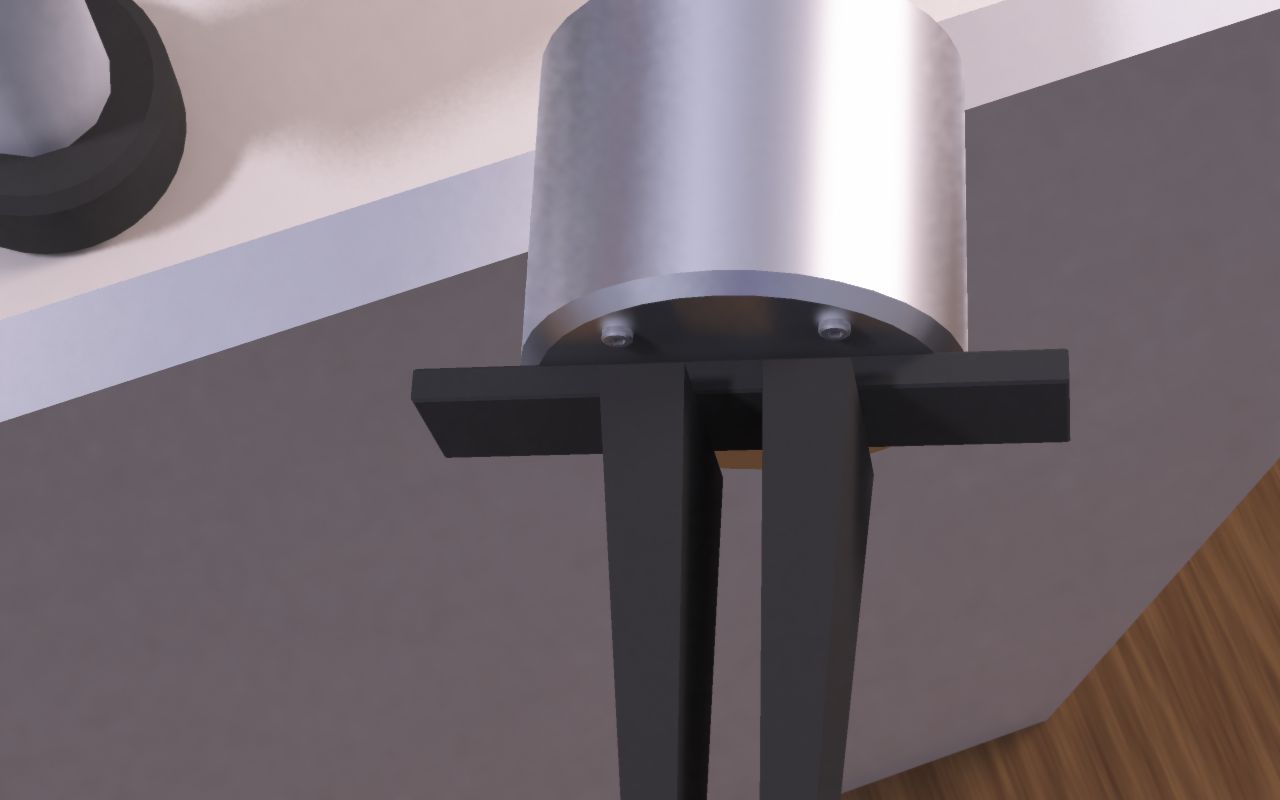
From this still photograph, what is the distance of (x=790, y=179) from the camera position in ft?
1.248

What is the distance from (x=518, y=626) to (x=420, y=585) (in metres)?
0.089

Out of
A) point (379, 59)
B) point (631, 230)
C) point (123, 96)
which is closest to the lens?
point (631, 230)

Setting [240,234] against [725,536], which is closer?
[240,234]

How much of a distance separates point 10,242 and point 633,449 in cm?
34.5

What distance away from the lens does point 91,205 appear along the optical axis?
661 mm

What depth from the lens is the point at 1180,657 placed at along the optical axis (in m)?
1.435

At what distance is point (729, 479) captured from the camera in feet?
2.273

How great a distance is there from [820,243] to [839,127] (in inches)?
0.83

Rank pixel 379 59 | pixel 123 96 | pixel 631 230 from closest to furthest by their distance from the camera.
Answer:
pixel 631 230 → pixel 123 96 → pixel 379 59

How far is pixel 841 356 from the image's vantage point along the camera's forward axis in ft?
1.287

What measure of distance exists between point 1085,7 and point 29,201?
0.968 ft

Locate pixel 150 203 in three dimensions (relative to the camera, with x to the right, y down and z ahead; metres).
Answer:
(-0.135, -0.054, 0.684)

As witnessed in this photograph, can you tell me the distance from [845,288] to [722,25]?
4.9cm

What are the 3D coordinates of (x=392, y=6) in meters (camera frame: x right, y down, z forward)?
(-0.071, -0.113, 0.713)

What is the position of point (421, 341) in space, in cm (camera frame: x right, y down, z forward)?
(-4.5, -1.2, 50.9)

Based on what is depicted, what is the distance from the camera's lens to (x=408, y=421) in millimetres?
552

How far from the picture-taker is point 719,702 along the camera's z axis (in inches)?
39.67

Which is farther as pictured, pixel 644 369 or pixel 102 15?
pixel 102 15

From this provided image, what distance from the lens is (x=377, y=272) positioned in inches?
18.96

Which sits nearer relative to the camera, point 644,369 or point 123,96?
point 644,369

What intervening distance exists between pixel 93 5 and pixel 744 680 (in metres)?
0.423

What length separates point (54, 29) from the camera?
2.001 ft
